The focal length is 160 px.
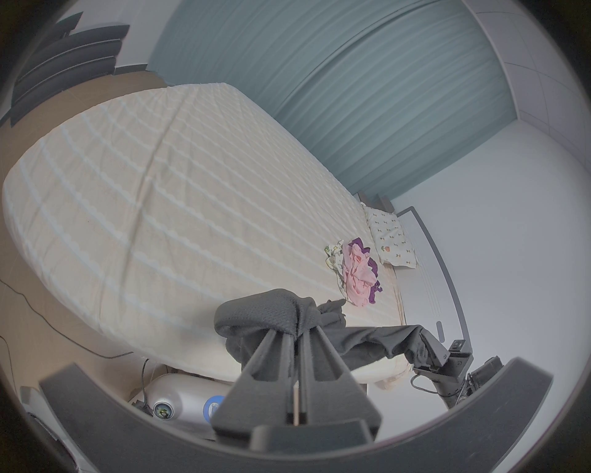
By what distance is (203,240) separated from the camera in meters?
0.33

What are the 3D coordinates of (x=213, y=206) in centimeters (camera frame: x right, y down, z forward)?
(-21.4, -7.9, 39.0)

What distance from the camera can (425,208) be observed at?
4.463 feet

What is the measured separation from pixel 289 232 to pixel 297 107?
134.3 centimetres

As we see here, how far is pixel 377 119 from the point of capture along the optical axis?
118.2cm

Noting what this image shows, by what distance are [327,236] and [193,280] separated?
23.31 inches

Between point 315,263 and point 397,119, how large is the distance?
1609mm

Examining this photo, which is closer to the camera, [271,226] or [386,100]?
[271,226]

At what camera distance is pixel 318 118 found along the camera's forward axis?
4.188ft

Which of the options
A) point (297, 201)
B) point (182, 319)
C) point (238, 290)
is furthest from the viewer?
point (297, 201)

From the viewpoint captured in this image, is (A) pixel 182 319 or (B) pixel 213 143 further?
(B) pixel 213 143

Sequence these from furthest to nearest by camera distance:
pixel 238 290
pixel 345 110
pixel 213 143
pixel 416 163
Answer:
pixel 416 163 → pixel 345 110 → pixel 213 143 → pixel 238 290

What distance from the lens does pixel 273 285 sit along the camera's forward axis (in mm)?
413

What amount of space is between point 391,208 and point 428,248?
695 mm

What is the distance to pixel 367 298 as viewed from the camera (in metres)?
0.68

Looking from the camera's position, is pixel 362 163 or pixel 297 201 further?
pixel 362 163

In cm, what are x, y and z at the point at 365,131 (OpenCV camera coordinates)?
(67.8, -101.5, 129.0)

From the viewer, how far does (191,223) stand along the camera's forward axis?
32.7cm

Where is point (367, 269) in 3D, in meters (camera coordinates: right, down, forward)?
(0.331, 0.149, 0.679)

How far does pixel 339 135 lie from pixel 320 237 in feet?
4.06

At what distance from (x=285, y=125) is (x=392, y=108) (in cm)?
103.4

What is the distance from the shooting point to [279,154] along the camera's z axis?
0.81 metres

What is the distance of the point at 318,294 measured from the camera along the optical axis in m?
0.52
